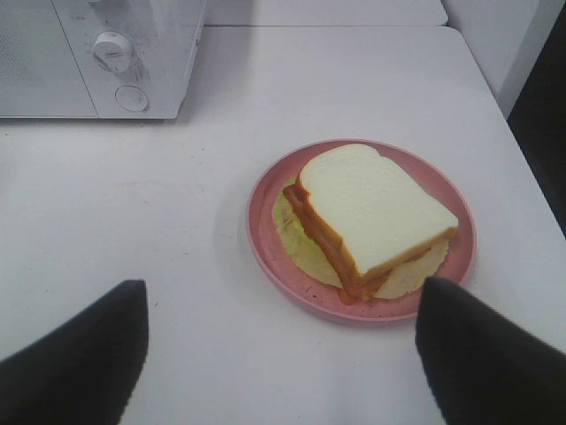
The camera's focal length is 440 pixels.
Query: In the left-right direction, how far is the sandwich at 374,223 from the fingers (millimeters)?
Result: Something like 83 mm right.
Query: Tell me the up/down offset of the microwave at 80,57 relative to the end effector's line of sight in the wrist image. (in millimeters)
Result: You need 40 mm up.
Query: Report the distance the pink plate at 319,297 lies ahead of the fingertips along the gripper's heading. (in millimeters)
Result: Something like 222 mm.
